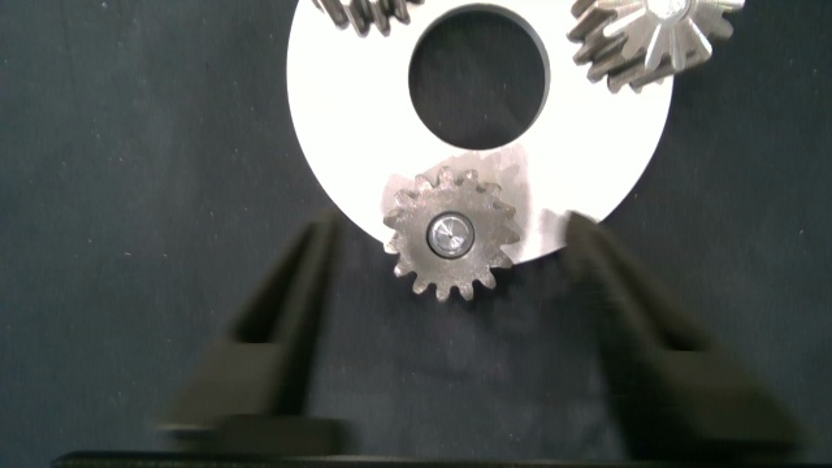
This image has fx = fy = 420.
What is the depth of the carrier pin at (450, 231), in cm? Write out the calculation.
Physical span ≈ 1.4 cm
Edge pixels: (450, 212), (450, 259)
Span in pixels = 259 − 212 = 47 px
Distance from the camera = focal length × physical span ÷ span in pixels = 420 × 1.4 ÷ 47 = 12.5 cm
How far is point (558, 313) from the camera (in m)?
0.171
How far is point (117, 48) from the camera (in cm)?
15.9
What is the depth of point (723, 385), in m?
0.071
